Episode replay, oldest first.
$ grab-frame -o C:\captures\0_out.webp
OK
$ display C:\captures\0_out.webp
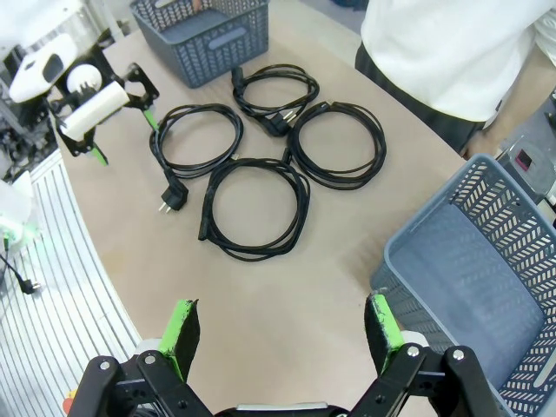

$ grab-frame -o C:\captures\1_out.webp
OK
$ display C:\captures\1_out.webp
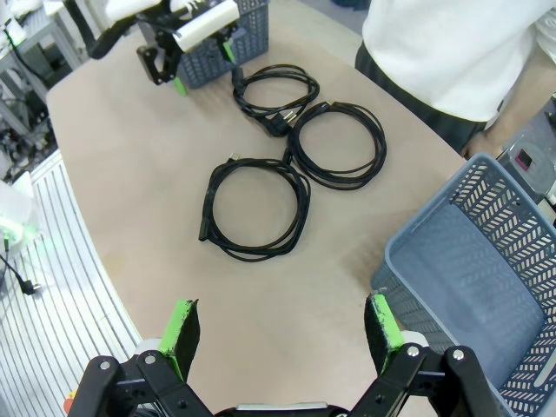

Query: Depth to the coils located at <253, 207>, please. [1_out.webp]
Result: about 47.6 centimeters
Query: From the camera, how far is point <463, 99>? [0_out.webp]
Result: about 49.2 centimeters
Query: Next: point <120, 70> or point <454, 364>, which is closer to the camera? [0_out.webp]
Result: point <454, 364>
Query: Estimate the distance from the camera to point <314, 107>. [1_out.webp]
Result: about 53.1 centimeters
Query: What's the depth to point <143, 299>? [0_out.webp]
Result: about 42.6 centimeters
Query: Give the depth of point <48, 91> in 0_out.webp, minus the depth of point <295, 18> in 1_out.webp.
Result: -188.9 centimeters
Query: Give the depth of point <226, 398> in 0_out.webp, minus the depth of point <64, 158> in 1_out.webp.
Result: -18.4 centimeters
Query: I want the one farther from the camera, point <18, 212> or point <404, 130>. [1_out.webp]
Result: point <18, 212>
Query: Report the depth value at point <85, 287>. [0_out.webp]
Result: about 57.7 centimeters
